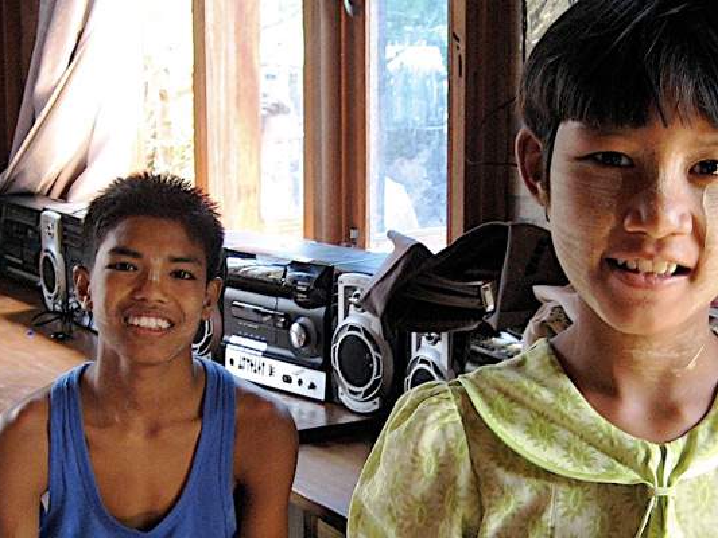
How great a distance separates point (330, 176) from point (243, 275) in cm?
72

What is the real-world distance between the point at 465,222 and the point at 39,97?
147 cm

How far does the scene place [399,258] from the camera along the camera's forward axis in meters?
1.71

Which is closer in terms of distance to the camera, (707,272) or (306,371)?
(707,272)

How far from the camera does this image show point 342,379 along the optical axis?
189cm

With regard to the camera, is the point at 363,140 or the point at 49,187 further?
the point at 49,187

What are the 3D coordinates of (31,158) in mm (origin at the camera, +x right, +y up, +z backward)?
(-803, 273, -3101)

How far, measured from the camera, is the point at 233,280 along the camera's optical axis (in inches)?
81.5

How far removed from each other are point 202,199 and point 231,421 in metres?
0.29

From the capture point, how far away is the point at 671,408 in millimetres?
817

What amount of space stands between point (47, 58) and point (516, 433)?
2.50 meters

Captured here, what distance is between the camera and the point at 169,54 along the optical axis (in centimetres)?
314

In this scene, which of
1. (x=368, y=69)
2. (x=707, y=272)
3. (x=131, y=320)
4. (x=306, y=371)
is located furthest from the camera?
(x=368, y=69)

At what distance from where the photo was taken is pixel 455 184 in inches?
81.7

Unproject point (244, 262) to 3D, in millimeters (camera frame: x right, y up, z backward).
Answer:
(-190, 10, -2083)

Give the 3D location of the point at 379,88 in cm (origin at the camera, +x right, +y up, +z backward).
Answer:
(4, 38, -261)

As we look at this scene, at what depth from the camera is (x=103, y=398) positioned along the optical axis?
1.56 metres

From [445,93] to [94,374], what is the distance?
3.47 ft

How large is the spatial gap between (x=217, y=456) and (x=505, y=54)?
87 cm

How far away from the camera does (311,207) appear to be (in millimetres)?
2766

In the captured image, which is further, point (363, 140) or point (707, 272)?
point (363, 140)

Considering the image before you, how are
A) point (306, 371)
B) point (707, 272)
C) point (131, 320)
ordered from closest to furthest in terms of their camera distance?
point (707, 272) → point (131, 320) → point (306, 371)

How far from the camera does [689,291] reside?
769mm
